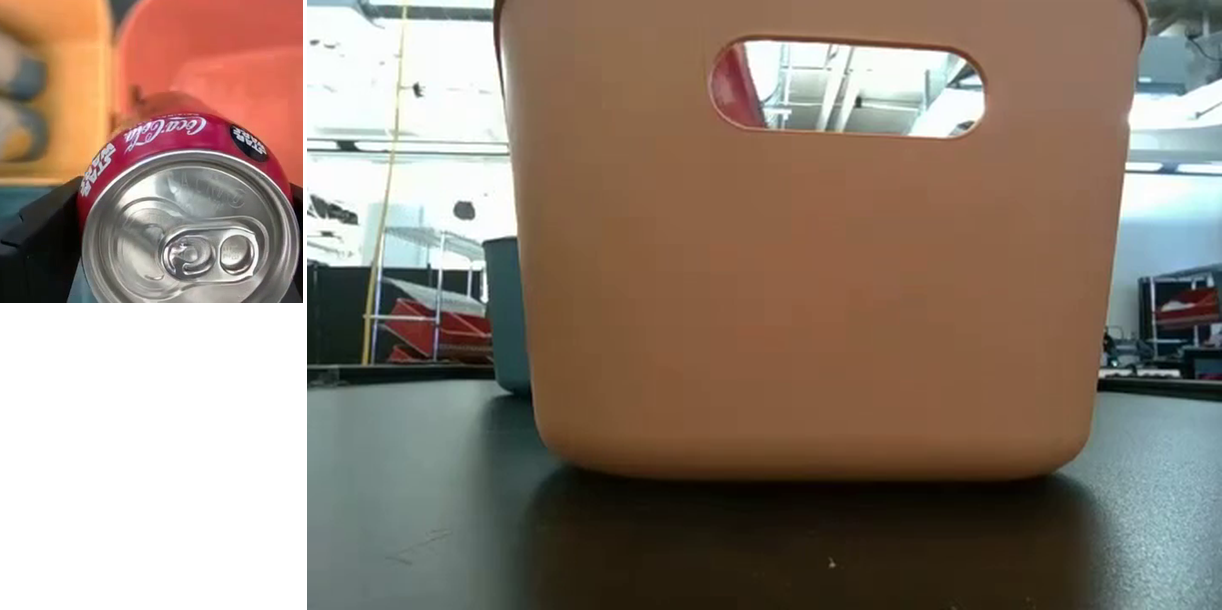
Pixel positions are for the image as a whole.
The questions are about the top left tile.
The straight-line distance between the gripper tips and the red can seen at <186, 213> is 27 mm.
